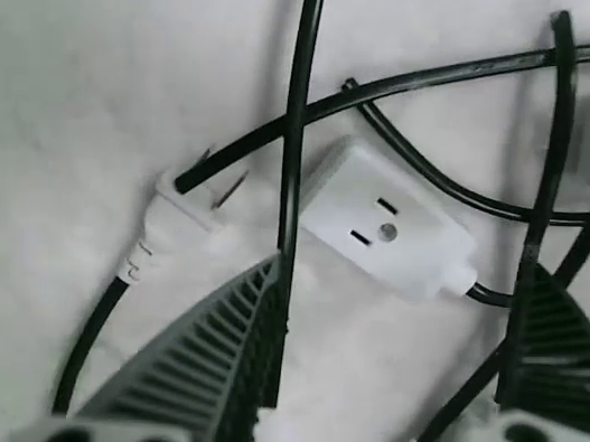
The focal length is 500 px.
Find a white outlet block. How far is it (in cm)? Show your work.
Location: (365, 206)
Endpoints: (315, 171), (472, 284)
Span in the image = √((472 − 315)² + (284 − 171)²) = 193 px
Real span ≈ 6.0 cm
Depth = focal length × real span ÷ span in the image = 500 × 6.0 ÷ 193 = 15.5 cm
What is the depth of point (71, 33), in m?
0.14
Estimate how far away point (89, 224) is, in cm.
16.0
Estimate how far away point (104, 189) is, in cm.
15.7
